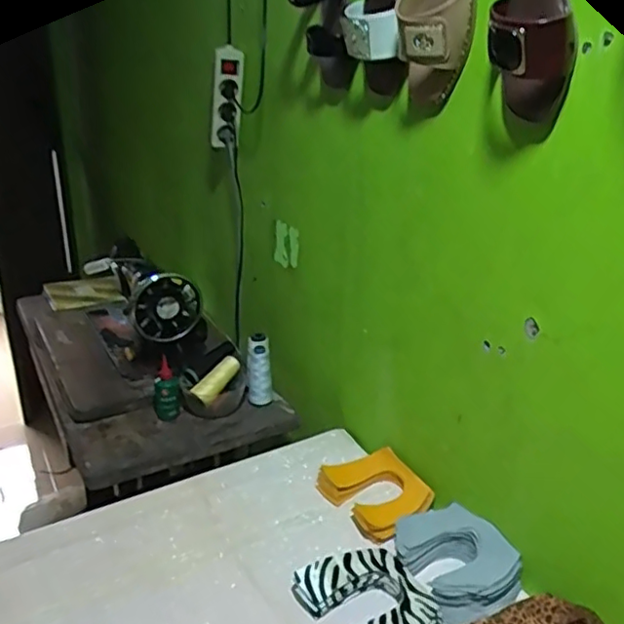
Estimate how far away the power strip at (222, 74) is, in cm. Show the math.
Opposite edges: (229, 44), (223, 148)
Physical size ≈ 19.1 cm
Size in the image = √((229 − 223)² + (148 − 44)²) = 104 px
Focal length ≈ 620 px
Distance = focal length × physical size ÷ size in the image = 620 × 19.1 ÷ 104 = 113.9 cm
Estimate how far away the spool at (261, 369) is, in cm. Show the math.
Opposite edges: (257, 333), (261, 406)
Physical size ≈ 14.1 cm
Size in the image = √((261 − 257)² + (406 − 333)²) = 73 px
Distance = focal length × physical size ÷ size in the image = 620 × 14.1 ÷ 73 = 119.8 cm
